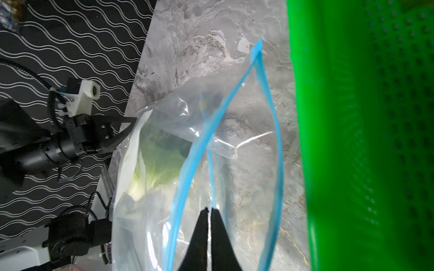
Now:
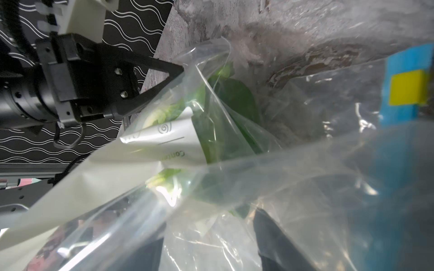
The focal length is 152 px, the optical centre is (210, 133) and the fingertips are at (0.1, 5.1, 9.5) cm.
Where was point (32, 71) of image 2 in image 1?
[56, 135]
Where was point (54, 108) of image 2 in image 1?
[71, 150]
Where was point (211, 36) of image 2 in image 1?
[156, 99]
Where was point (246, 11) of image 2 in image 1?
[170, 85]
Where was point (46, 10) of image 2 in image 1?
[63, 106]
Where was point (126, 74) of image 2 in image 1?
[107, 127]
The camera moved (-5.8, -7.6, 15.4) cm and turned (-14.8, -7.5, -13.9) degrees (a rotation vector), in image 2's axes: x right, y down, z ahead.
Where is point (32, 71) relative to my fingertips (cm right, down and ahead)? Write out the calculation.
In image 1: (56, 135)
Lens distortion: small
Corrected for the turn = (56, 135) rotated by (14.8, 7.5, 13.9) degrees = (93, 64)
Parallax in x = 93 - 32 = 61 px
Pixels from centre = 93 - 210 = -117 px
Depth = (focal length * move right - pixels from centre * move ahead) / parallax = (152 * (-5.8) - (-117) * 15.4) / 61 = (-881.6 - (-1801.8)) / 61 = 920.2 / 61 = 15.1 cm
Right of the camera ~ -17.8 cm
Down from the camera ~ -5.6 cm
Offset = (right, down, depth) - fingertips = (-17.8, -5.6, 15.1) - (0.1, 5.1, 9.5) = (-17.9, -10.7, 5.6) cm
Between the fingers? no
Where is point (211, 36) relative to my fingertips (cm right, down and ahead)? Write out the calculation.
In image 1: (156, 99)
Lens distortion: small
Corrected for the turn = (156, 99) rotated by (14.8, 7.5, 13.9) degrees = (188, 46)
Parallax in x = 188 - 211 = -23 px
Pixels from centre = 188 - 210 = -22 px
Depth = (focal length * move right - pixels from centre * move ahead) / parallax = (152 * (-5.8) - (-22) * 15.4) / (-23) = (-881.6 - (-338.8)) / (-23) = -542.8 / (-23) = 23.6 cm
Right of the camera ~ 0.1 cm
Down from the camera ~ -14.0 cm
Offset = (right, down, depth) - fingertips = (0.1, -14.0, 23.6) - (0.1, 5.1, 9.5) = (0.0, -19.1, 14.1) cm
Between the fingers? no
